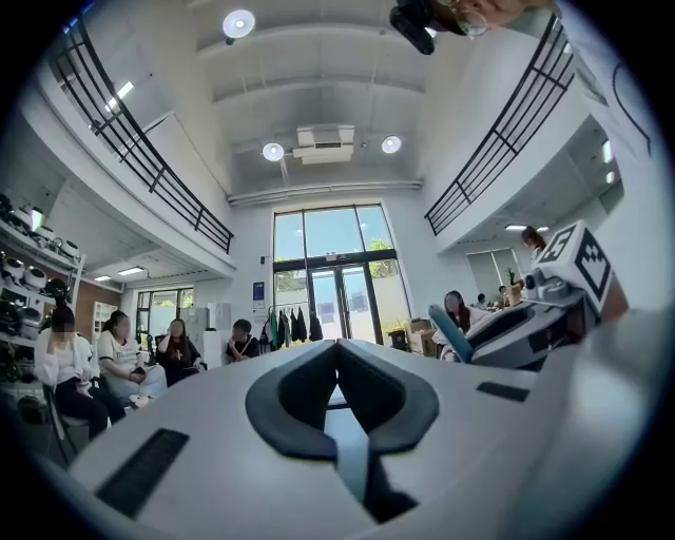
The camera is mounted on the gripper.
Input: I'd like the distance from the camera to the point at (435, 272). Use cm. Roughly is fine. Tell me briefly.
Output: About 323 centimeters.
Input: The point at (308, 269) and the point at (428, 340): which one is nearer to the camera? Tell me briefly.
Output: The point at (428, 340), I think.
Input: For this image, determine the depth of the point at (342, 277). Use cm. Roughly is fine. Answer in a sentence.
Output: I'd say 337 centimeters.
